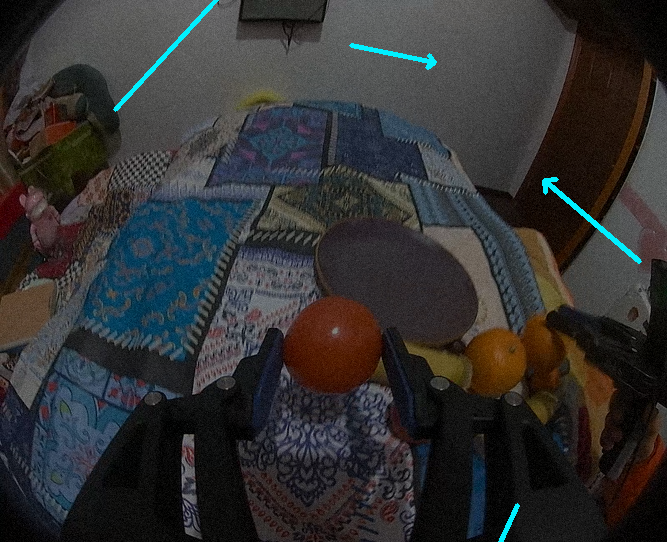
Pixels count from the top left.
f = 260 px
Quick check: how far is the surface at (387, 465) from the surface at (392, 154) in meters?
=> Just about 0.524 m.
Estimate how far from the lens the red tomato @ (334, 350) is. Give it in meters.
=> 0.099 m, roughly.
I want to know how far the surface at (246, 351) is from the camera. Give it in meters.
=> Looks like 0.192 m.
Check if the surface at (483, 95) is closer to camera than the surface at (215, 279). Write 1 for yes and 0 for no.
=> 0
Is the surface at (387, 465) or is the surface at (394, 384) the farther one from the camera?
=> Looks like the surface at (387, 465).
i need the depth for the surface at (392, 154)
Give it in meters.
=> Close to 0.491 m.
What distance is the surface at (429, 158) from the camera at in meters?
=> Depth: 0.515 m.
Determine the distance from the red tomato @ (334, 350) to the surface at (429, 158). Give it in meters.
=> I get 0.548 m.
